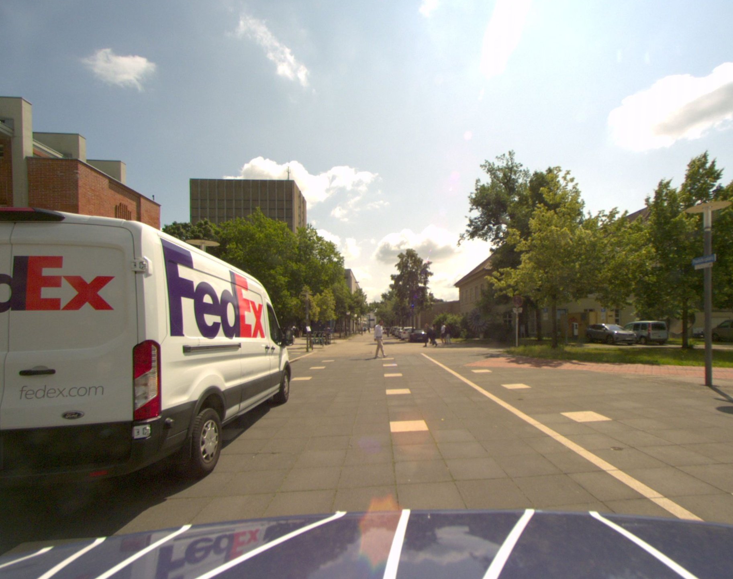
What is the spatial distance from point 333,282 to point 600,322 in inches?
1528

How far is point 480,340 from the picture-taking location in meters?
30.9

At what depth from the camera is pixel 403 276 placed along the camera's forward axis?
37.4m

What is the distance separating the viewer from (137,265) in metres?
3.27

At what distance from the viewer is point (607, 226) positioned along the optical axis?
15.8 metres

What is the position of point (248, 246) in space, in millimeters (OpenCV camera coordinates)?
(-15574, -5585, 53088)

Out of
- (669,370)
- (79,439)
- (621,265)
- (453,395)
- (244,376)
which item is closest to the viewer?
(79,439)

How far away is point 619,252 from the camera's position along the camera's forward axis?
1671 cm

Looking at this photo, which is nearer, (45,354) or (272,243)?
(45,354)

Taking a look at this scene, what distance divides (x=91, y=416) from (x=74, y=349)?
526mm

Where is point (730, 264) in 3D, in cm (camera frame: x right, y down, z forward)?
(1640, -117, 1484)

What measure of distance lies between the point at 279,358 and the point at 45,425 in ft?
15.0

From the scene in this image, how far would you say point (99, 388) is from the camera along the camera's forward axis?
299cm

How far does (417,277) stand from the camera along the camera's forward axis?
36570 millimetres

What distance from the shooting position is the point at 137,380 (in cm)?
313

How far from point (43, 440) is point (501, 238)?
35347 millimetres

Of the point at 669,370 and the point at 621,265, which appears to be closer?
the point at 669,370

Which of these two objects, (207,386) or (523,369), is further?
(523,369)

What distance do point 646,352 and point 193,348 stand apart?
18975 millimetres

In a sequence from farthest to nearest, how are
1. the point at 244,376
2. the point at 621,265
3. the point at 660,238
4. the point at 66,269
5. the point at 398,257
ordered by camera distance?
the point at 398,257 → the point at 660,238 → the point at 621,265 → the point at 244,376 → the point at 66,269

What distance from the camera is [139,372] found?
10.2 ft

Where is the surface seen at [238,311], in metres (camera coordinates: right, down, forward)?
(-1.74, 0.33, 5.36)

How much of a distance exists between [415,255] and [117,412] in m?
34.6
